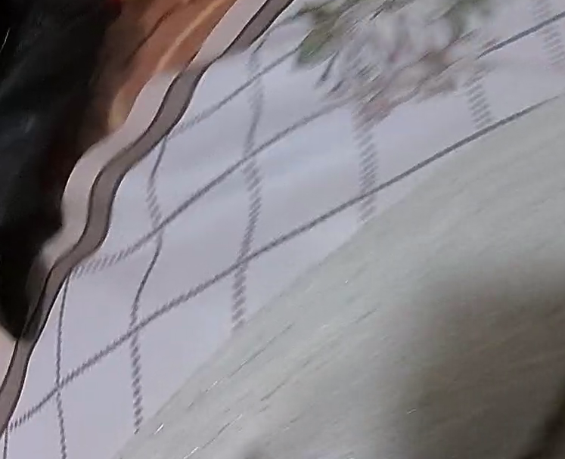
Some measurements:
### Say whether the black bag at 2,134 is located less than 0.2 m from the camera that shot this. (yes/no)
no

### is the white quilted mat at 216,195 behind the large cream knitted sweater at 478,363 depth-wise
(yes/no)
yes

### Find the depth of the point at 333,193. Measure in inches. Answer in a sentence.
Relative to the camera, the point at 333,193 sits at a depth of 7.4 in.

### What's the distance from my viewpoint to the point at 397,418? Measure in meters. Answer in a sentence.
In this image, the depth of the point at 397,418 is roughly 0.134 m.

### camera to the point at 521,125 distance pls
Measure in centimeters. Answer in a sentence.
Relative to the camera, the point at 521,125 sits at a depth of 16.8 cm.

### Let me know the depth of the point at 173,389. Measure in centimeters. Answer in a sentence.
The depth of the point at 173,389 is 17.3 cm.

